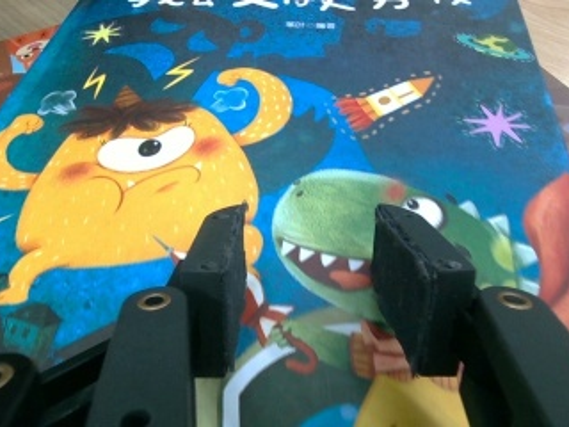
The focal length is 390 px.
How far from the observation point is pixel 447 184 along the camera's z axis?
0.415ft

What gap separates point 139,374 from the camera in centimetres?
5.1

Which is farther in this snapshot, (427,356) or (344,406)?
(344,406)

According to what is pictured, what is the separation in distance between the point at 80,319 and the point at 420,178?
11.3 centimetres

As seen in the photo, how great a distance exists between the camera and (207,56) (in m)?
0.168

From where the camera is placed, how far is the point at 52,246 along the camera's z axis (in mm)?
122

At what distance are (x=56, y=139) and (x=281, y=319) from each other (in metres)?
0.112

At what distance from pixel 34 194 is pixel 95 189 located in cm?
2.2

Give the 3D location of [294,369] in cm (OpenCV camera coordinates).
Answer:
(0.2, 4.0, 9.9)

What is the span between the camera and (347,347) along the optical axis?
10.1 cm

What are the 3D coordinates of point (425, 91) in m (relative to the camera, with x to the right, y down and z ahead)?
(0.055, -0.047, 0.150)

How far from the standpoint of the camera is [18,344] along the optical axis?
10.6 cm

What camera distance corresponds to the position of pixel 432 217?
0.394 feet

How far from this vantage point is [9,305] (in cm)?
11.2

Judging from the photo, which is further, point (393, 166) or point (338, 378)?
point (393, 166)

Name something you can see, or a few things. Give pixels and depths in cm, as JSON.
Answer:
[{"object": "cover", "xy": [303, 107], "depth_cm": 14.8}]

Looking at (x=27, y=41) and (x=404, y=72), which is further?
(x=27, y=41)
